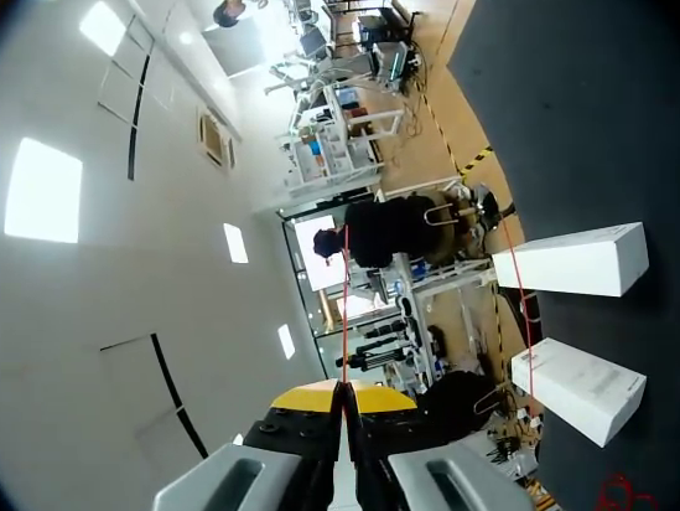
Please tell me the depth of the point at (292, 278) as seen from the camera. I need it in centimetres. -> roughly 614.5cm
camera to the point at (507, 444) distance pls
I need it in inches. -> roughly 64.5in
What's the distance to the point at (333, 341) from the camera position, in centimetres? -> roughly 600.3cm
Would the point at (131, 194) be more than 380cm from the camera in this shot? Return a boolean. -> false
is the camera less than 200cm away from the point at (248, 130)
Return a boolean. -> false
